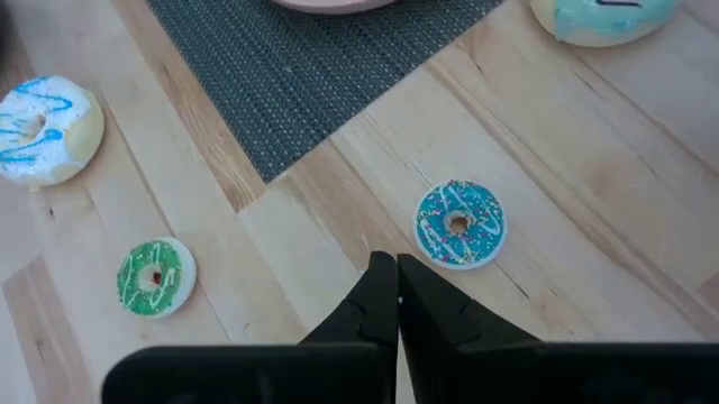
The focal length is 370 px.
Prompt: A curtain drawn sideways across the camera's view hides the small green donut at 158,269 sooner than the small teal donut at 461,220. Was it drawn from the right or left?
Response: left

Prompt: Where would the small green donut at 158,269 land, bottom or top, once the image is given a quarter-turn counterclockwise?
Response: bottom

